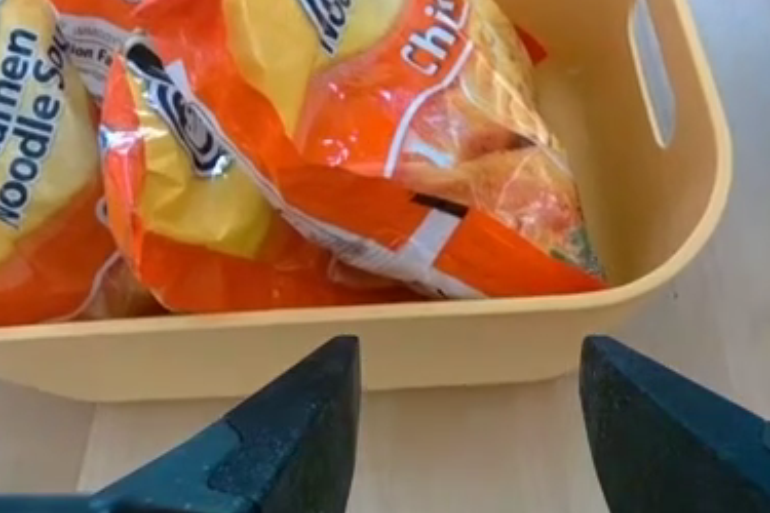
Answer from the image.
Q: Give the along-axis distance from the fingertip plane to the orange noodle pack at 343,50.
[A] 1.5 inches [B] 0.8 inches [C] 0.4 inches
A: A
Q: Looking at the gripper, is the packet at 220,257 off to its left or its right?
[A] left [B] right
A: A
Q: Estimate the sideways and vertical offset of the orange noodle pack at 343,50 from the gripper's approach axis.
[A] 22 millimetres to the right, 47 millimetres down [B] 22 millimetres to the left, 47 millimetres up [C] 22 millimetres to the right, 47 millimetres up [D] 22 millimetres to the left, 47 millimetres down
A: B
